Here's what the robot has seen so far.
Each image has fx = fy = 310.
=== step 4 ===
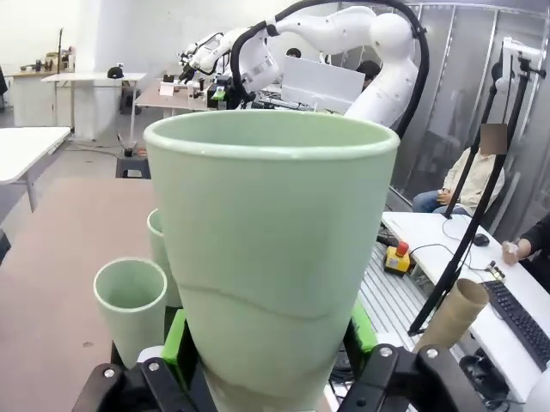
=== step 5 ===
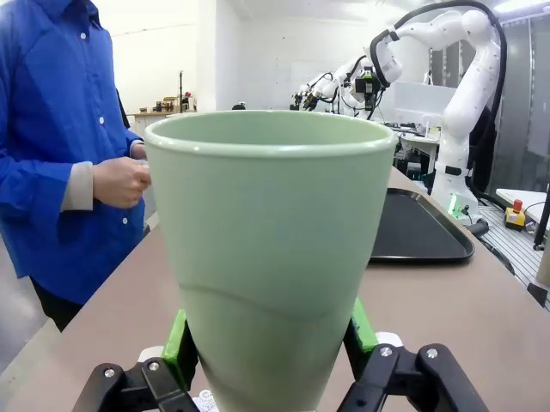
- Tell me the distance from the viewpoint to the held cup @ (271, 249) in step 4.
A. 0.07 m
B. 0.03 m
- A. 0.07 m
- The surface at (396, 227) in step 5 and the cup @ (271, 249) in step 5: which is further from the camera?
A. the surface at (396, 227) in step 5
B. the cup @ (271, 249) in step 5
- A. the surface at (396, 227) in step 5
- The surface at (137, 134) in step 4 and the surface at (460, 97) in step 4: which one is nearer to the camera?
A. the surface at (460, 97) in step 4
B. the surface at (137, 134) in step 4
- A. the surface at (460, 97) in step 4
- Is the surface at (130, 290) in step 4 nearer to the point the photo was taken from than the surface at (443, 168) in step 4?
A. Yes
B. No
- A. Yes
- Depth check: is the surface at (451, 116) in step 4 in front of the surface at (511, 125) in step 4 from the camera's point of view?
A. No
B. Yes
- A. No
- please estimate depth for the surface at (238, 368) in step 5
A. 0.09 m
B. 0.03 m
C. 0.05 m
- A. 0.09 m
